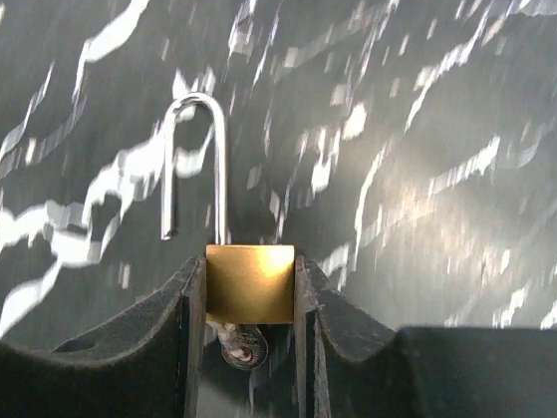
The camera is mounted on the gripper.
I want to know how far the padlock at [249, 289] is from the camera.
0.140m
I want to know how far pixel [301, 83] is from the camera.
0.153m
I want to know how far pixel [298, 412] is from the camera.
0.155m
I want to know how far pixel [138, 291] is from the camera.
0.161m
